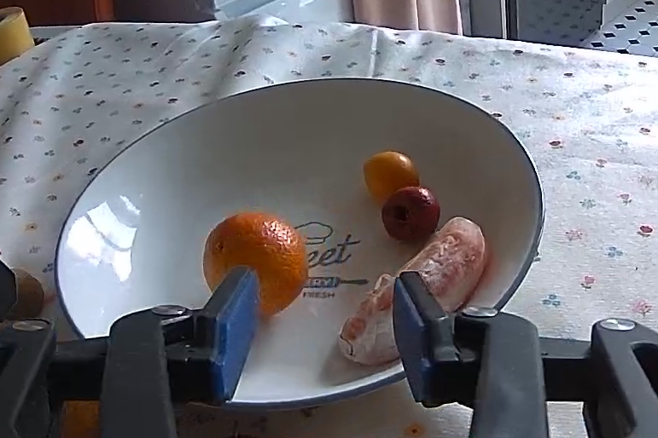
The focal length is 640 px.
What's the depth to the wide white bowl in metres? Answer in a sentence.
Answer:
I'd say 0.333 metres.
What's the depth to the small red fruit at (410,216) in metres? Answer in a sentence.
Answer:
I'd say 0.266 metres.
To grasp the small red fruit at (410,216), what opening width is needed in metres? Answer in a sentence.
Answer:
It measures about 0.025 metres.
